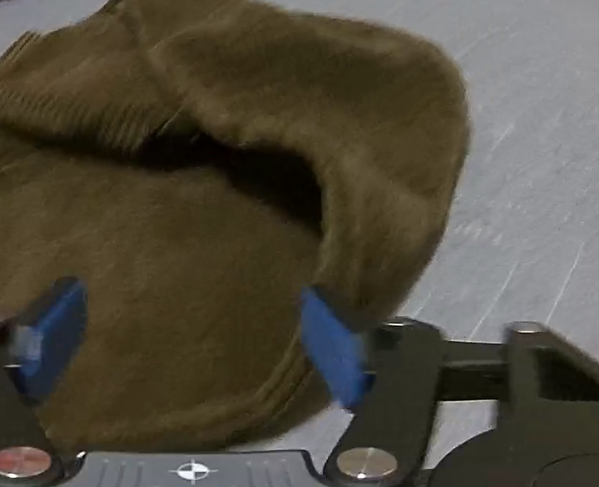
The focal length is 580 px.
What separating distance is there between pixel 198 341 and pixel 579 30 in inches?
27.22

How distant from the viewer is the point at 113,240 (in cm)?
33.8

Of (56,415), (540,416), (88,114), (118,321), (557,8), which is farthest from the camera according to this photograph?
(557,8)

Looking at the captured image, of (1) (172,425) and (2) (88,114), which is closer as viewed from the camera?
(1) (172,425)

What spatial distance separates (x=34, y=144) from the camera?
36.5 centimetres

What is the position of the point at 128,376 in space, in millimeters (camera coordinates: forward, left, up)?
(279, 82, -67)

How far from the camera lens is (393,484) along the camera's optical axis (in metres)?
0.060

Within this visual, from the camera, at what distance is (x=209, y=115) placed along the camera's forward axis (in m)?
0.338

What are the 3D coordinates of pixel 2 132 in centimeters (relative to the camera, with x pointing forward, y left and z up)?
(36.3, 20.3, 7.3)

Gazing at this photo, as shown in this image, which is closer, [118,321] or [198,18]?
[118,321]

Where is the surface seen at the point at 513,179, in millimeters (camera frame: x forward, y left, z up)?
(483, -186, 50)

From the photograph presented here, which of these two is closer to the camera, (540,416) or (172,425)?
(540,416)

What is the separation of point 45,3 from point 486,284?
2.418 feet

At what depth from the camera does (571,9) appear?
76.7 cm

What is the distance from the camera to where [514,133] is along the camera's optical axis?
0.532 m

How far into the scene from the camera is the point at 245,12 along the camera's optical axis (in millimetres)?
382

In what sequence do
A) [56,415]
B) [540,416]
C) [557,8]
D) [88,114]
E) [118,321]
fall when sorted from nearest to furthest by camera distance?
1. [540,416]
2. [56,415]
3. [118,321]
4. [88,114]
5. [557,8]

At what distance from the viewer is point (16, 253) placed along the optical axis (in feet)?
1.054

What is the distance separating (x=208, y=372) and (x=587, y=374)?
223mm

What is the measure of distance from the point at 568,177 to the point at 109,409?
41.6 cm

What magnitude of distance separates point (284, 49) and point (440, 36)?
38.4 cm

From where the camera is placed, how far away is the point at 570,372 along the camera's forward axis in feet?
0.281

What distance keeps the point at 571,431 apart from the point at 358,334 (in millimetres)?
41
